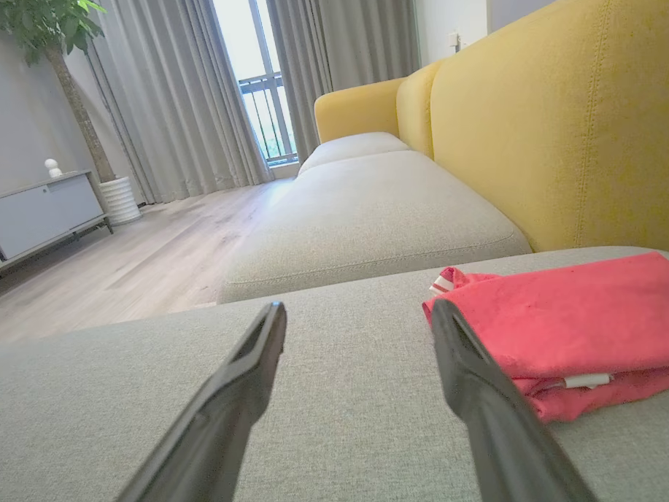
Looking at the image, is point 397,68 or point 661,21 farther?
point 397,68

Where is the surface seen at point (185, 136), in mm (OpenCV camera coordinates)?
(-1450, -1109, 3685)

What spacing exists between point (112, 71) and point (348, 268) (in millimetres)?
3940

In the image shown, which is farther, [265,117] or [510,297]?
[265,117]

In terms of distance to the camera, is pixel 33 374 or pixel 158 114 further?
pixel 158 114

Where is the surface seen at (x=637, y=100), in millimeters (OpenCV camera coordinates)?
(381, -191, 438)

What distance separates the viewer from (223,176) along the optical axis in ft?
12.485

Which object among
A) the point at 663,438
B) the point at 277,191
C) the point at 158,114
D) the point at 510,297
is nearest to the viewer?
the point at 663,438

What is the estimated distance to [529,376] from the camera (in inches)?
7.51

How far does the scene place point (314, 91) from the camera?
3.478 m

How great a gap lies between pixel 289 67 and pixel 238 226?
6.187 ft

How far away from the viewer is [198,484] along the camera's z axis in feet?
0.195

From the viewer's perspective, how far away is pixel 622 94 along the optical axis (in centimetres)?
44.0

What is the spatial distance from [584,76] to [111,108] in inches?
162.68

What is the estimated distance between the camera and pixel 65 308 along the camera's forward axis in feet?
5.283

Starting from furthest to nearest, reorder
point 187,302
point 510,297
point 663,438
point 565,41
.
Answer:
point 187,302 > point 565,41 > point 510,297 > point 663,438

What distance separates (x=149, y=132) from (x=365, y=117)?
7.431 feet

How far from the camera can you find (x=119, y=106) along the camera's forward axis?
3601 millimetres

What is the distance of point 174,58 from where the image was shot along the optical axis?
3456 millimetres

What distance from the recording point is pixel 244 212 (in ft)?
8.754

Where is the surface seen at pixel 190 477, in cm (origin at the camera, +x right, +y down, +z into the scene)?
(-2.5, 3.9, 5.9)

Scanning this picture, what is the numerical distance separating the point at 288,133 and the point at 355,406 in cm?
378.5

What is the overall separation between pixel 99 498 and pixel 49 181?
2825 millimetres
